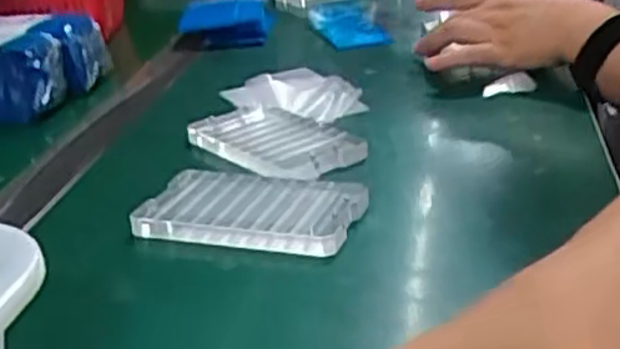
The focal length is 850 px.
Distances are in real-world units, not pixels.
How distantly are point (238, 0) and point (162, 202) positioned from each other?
42.3 centimetres

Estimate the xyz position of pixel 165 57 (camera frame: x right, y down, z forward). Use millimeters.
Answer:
(-130, -106, 785)

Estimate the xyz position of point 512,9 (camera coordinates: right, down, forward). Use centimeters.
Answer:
(16.1, -13.2, 66.3)

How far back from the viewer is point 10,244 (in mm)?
320

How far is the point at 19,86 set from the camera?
0.677 m

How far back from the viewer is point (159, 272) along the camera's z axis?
464 mm

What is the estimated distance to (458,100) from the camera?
25.54 inches

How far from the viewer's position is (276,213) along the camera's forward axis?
47.2 cm

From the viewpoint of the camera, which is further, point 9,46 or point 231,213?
point 9,46

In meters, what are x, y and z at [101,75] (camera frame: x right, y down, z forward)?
(-0.177, -0.085, 0.748)

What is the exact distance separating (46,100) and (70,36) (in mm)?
71

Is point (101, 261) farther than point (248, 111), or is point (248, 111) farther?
point (248, 111)

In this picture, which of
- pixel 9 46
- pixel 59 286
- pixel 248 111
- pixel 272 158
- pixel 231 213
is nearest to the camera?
pixel 59 286

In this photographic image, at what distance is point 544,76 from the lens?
0.656m

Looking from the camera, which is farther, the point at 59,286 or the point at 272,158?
the point at 272,158

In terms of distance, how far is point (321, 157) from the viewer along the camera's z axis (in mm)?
543

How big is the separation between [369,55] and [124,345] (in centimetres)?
45.5

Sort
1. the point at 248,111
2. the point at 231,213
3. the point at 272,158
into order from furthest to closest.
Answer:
the point at 248,111
the point at 272,158
the point at 231,213

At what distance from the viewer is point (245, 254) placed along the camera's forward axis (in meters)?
0.458

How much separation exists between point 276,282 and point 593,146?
24.0 cm

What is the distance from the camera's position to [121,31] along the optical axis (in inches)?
35.49

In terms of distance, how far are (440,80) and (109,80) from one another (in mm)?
287

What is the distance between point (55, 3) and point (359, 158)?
0.424 metres
